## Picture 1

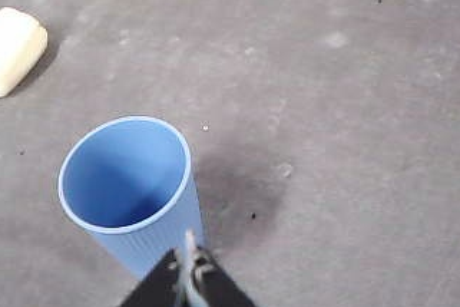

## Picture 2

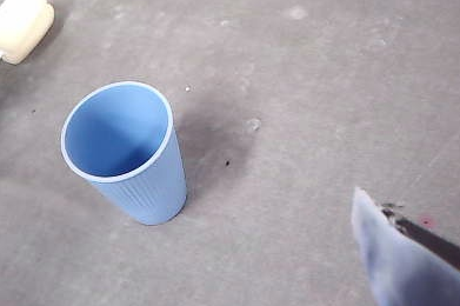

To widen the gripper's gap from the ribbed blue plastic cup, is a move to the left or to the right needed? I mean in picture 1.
Right.

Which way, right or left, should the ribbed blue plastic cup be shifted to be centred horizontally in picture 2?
Right.

